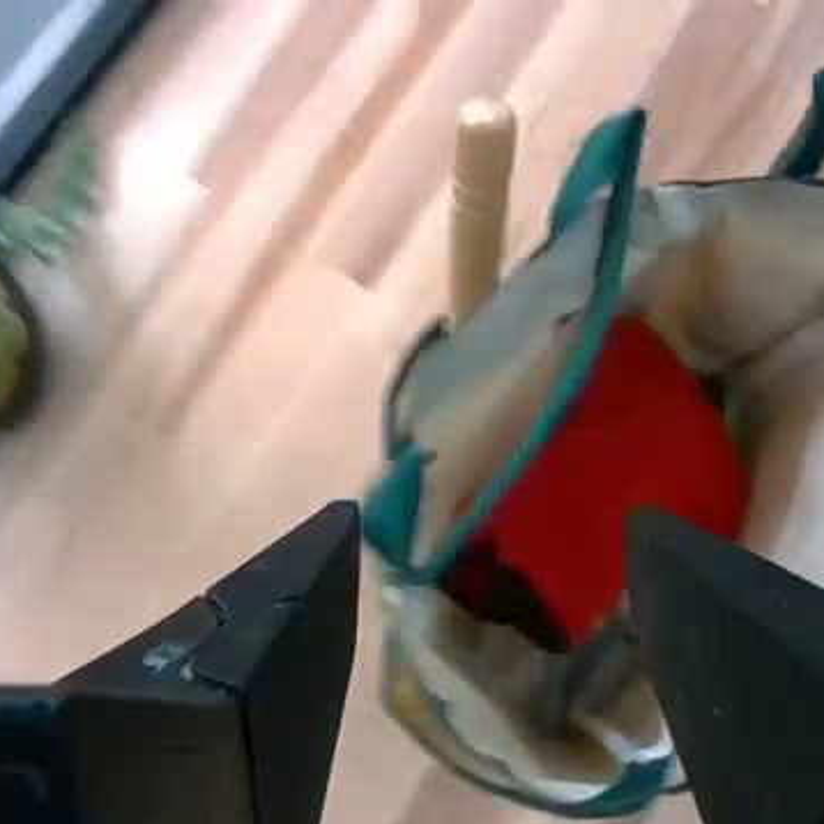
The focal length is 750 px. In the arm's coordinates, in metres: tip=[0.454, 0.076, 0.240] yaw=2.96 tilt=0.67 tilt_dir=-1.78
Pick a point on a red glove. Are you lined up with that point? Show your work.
Red glove: at (615, 470)
Where the gripper would land if lowered straight down: (451, 610)
Offset right in the image ~ 0.061 m
Offset up in the image ~ 0.051 m
Image right, in the arm's axes = (cos(yaw), sin(yaw)) = (cos(2.96), sin(2.96)) = (-0.984, 0.181)
Image up, in the arm's axes = (-sin(yaw), cos(yaw)) = (-0.181, -0.984)
Move = offset right * image right + offset up * image up = 0.061 * (-0.984, 0.181) + 0.051 * (-0.181, -0.984) = (-0.069, -0.039) m
New position = tip + move = (0.454, 0.076) + (-0.069, -0.039) = (0.385, 0.037) m
Distance to move = sqrt((-0.069)**2 + (-0.039)**2) = 0.079 m
Lined up (within 0.02 m)? 0.079 >= 0.02, so no
